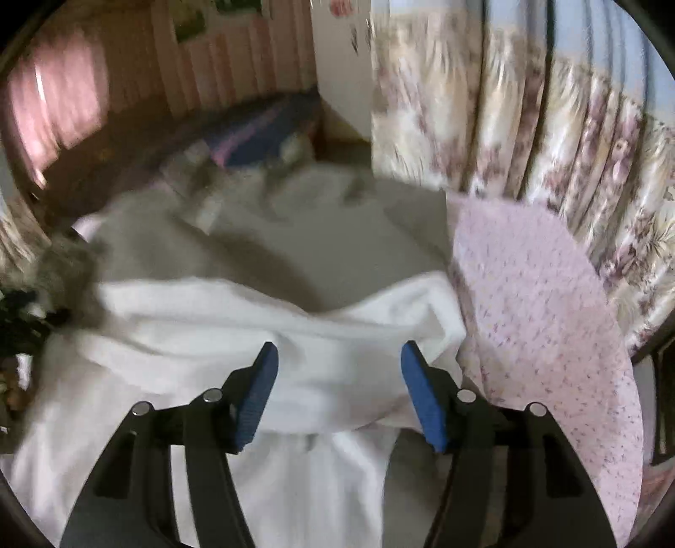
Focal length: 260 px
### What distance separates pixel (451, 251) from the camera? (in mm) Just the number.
223

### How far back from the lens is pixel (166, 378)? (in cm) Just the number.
12.8

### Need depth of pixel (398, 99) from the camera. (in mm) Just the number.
283

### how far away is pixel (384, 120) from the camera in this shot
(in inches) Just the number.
12.5

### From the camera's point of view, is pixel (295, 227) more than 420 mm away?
no

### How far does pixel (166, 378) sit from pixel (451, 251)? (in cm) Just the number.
24.8

